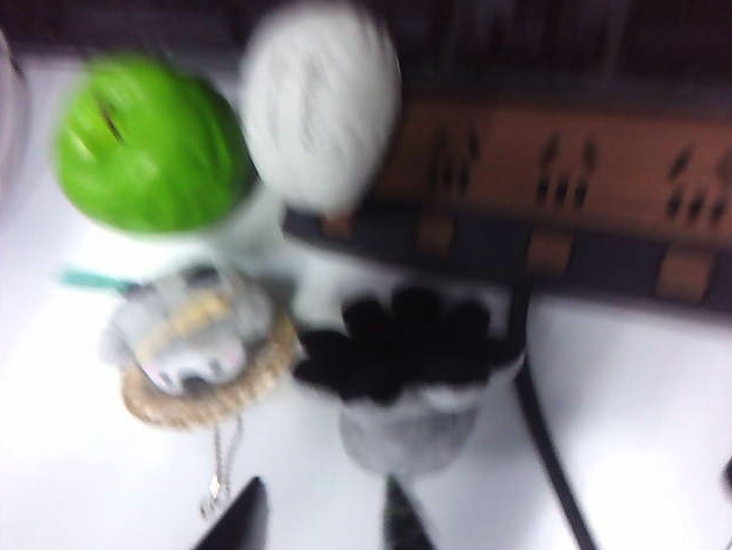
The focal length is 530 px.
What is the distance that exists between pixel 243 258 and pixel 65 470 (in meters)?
0.151

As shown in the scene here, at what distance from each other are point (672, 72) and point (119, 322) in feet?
0.737

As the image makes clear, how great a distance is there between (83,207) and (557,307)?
201mm

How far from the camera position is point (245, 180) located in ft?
0.804

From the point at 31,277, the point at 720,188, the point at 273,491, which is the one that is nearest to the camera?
the point at 720,188

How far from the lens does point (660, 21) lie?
0.182 m

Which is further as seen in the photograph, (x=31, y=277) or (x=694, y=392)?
(x=31, y=277)

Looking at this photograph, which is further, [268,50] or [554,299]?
[554,299]

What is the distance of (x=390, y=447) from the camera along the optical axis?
7.08 inches

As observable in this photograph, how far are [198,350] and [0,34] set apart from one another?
245 mm

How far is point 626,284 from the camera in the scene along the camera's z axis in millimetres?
177

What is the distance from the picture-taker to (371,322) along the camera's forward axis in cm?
22.2

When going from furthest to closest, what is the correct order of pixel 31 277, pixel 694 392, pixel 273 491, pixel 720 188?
pixel 31 277, pixel 273 491, pixel 694 392, pixel 720 188

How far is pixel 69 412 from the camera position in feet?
0.955

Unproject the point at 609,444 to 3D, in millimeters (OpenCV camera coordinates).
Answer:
(95, 66, 206)

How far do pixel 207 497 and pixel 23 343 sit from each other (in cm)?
14.7

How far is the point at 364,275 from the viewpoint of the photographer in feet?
0.812

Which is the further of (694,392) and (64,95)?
(64,95)

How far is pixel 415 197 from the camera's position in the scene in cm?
20.8

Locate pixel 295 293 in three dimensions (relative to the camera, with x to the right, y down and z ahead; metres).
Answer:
(-0.034, 0.009, 0.257)

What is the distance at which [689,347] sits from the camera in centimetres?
20.1

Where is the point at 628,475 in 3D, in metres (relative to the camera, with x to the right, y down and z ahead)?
(0.100, 0.077, 0.202)

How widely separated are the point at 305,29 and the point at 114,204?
4.10 inches
